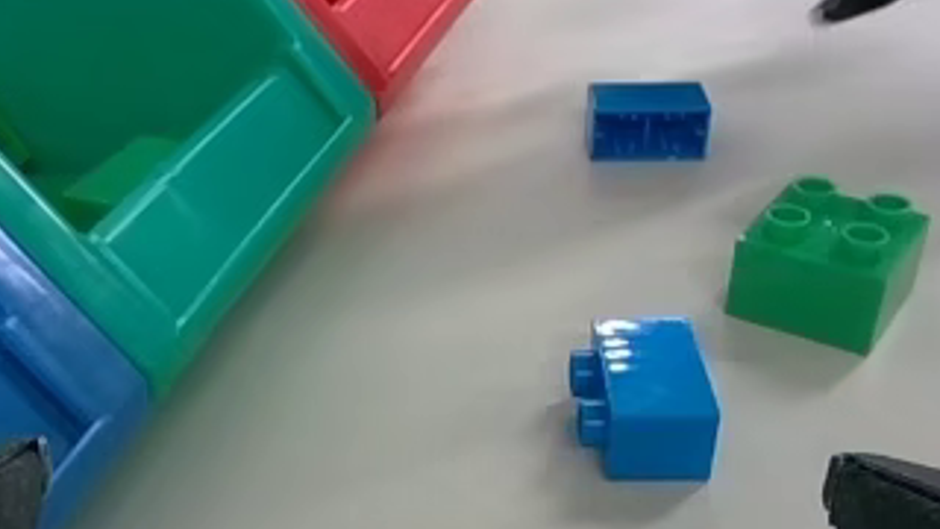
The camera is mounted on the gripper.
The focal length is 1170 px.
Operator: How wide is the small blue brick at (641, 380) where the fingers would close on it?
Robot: About 2.4 cm, judging by the image.
